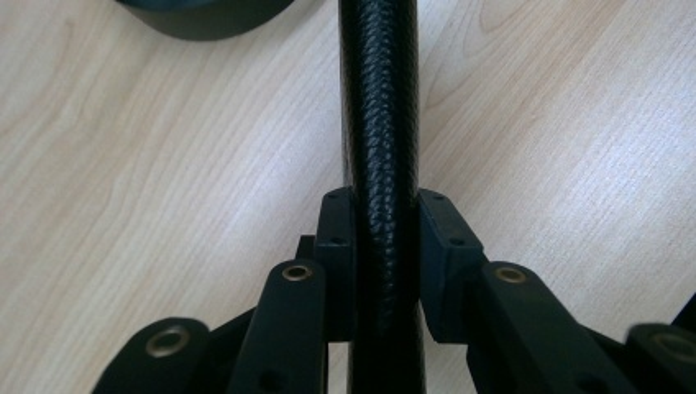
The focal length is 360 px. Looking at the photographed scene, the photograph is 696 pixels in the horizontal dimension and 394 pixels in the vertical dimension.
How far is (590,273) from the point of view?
0.523ft

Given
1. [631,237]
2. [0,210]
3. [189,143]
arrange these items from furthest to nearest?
[0,210], [189,143], [631,237]

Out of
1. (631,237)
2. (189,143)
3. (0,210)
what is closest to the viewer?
(631,237)

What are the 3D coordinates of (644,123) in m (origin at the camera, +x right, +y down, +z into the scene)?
(0.133, -0.033, 0.159)

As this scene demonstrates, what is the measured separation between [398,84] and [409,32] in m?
0.02

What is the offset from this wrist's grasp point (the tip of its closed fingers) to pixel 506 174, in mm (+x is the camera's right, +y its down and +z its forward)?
(66, -18, 56)

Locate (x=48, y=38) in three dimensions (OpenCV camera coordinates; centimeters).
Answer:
(-19.3, -10.2, 22.7)

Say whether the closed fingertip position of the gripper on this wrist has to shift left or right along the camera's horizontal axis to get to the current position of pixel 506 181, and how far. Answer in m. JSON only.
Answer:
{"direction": "right", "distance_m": 0.066}

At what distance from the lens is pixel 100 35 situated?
0.721ft

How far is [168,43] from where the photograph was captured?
210 millimetres

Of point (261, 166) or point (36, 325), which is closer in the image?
point (261, 166)

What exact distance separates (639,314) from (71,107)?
1.068 ft

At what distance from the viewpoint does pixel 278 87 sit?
195 mm

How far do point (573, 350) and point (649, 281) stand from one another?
0.472 ft

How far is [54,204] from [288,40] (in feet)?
0.57

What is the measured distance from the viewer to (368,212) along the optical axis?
0.311 feet

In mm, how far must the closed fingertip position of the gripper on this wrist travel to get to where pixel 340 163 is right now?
77

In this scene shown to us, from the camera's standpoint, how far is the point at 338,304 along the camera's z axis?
80 mm

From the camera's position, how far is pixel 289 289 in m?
0.07

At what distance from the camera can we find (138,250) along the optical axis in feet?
0.67

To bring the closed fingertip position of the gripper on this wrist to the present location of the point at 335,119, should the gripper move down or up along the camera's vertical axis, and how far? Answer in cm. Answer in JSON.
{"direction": "up", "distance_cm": 4.9}

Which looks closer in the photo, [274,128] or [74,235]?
[274,128]

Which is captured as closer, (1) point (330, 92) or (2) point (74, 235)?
(1) point (330, 92)

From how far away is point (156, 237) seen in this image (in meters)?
0.20

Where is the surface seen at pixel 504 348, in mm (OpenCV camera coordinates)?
(25, 24, 57)

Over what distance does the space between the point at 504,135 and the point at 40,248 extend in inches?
10.84

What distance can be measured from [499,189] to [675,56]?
96mm
